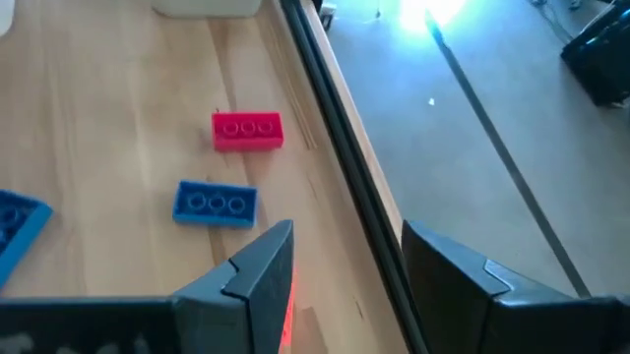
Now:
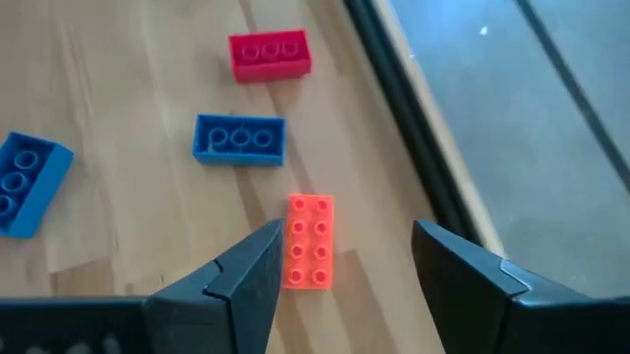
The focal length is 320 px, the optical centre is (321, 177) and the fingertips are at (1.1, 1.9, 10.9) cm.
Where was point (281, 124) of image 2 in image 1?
[253, 193]
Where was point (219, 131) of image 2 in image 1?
[197, 196]
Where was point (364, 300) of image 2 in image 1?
[318, 353]
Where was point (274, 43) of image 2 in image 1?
[251, 122]
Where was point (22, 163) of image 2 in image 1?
[1, 219]
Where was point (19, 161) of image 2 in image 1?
[0, 217]
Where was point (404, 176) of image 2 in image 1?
[357, 242]
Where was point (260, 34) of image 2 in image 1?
[239, 114]
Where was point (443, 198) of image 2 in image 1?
[389, 262]
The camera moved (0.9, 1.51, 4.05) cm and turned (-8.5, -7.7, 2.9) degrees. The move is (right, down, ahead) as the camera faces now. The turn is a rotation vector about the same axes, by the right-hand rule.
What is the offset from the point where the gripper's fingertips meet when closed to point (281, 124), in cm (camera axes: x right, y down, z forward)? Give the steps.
Match in image 1: (253, 193)
Lens distortion: small
With the camera's turn undone = (253, 193) rotated by (8.5, 7.7, -2.9) degrees = (297, 148)
Shift in y = 148 - 124 = 24 px
Pixels from centre = 148 - 177 = -29 px
Depth = (focal length × move down - pixels from centre × move ahead) / shift = (320 × 1.51 - (-29) × 4.05) / 24 = (483.2 - (-117.45)) / 24 = 600.65 / 24 = 25.0 cm
Right of the camera = (x - centre x) × depth / focal length = (281 - 321) × 25.0 / 320 = -3.1 cm
Down from the camera = (y - centre y) × depth / focal length = (124 - 177) × 25.0 / 320 = -4.1 cm
Offset = (right, down, depth) - fingertips = (-3.1, -4.1, 25.0) - (1.1, 1.9, 10.9) = (-4.2, -6.0, 14.1) cm
Between the fingers? no
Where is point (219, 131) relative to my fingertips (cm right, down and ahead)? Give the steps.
Match in image 1: (197, 196)
Lens distortion: small
With the camera's turn undone = (197, 196) rotated by (8.5, 7.7, -2.9) degrees = (244, 154)
Shift in x = 244 - 219 = 25 px
Pixels from centre = 244 - 321 = -77 px
Depth = (focal length × move right - pixels from centre × move ahead) / shift = (320 × 0.9 - (-77) × 4.05) / 25 = (288 - (-311.85)) / 25 = 599.85 / 25 = 24.0 cm
Right of the camera = (x - centre x) × depth / focal length = (219 - 321) × 24.0 / 320 = -7.7 cm
Down from the camera = (y - centre y) × depth / focal length = (131 - 177) × 24.0 / 320 = -3.5 cm
Offset = (right, down, depth) - fingertips = (-7.7, -3.5, 24.0) - (1.1, 1.9, 10.9) = (-8.8, -5.4, 13.1) cm
Between the fingers? no
